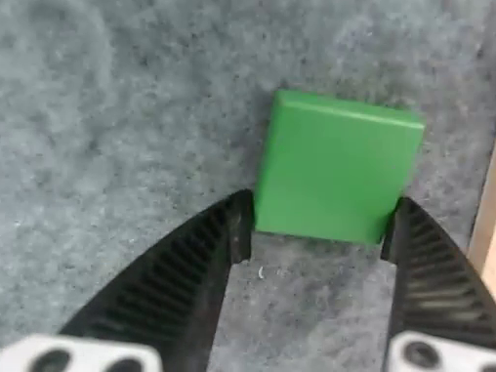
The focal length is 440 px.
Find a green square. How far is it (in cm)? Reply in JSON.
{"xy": [339, 156], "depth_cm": 10.3}
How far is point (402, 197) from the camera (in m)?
0.12
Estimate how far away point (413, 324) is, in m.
0.08
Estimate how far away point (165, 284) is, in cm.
9.1
